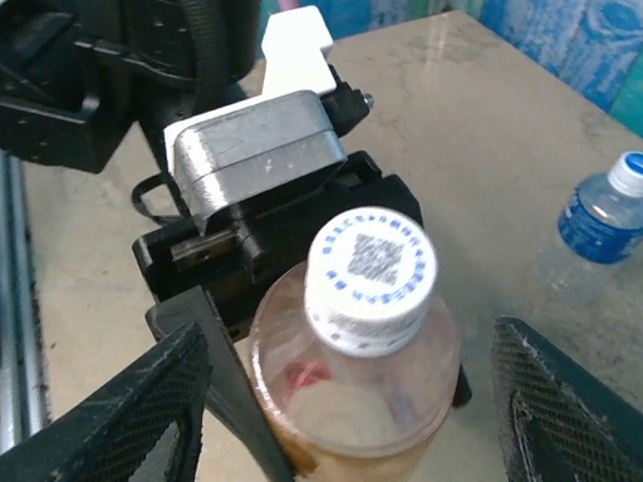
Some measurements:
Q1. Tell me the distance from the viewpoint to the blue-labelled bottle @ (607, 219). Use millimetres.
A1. 381 millimetres from the camera.

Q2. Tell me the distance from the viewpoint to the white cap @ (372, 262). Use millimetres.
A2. 111 millimetres from the camera.

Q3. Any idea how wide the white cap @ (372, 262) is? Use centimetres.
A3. About 2.8 centimetres.

